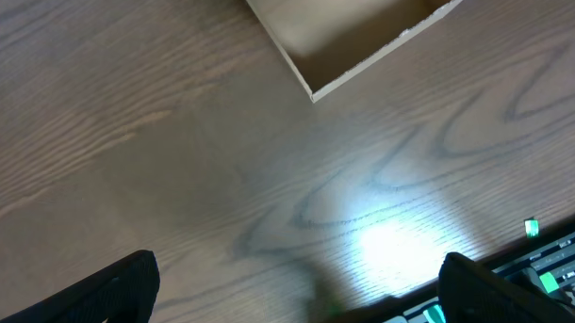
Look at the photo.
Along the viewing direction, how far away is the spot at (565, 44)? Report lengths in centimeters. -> around 35.9 centimeters
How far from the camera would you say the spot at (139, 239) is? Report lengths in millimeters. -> around 453 millimeters
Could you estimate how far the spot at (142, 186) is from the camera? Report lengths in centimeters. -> around 44.1 centimeters
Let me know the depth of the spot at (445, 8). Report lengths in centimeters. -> around 28.6 centimeters
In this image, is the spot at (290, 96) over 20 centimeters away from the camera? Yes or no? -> yes
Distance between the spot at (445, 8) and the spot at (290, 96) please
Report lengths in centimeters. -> around 19.7 centimeters
